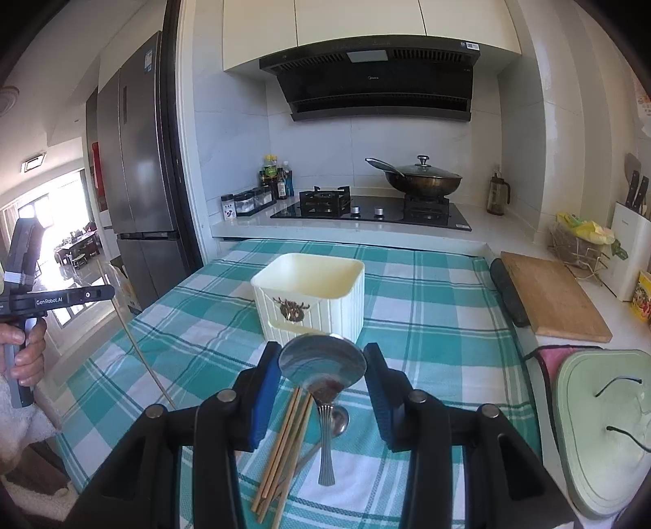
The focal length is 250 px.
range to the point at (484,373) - 31.2 centimetres
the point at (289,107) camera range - 111.1 centimetres
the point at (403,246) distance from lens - 71.9 centimetres
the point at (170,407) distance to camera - 29.9 centimetres
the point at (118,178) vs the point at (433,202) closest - The point at (433,202)
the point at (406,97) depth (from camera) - 82.3 centimetres
